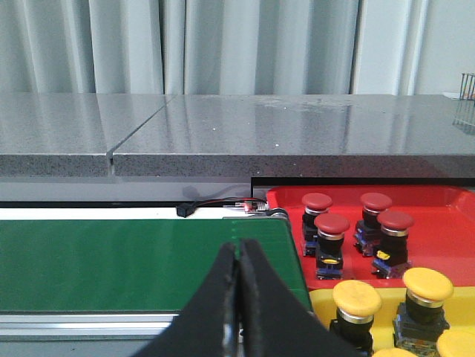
> Turning the picture 90 degrees clockwise into portrait, which half would hold the yellow button at (355,297), the bottom or top?
Options: bottom | top
bottom
> To get the red tray at (441,245) more centred, should the arm rotate the camera a bit right?
Options: yes | no
yes
> If this picture were projected onto a translucent screen, which side would the red tray at (441,245) be on for someone watching from behind it: right or left?
Options: right | left
left
> Swinging the camera left or right: which one points it more away from the yellow button at (355,297)?
Options: right | left
left
> If this image were projected onto a see-through screen, is the red button at (332,223) on the right or left for viewers on the projector's side?
Options: right | left
right
> Which side of the photo is the red button at (332,223) not on, left or right?
Options: right | left
left
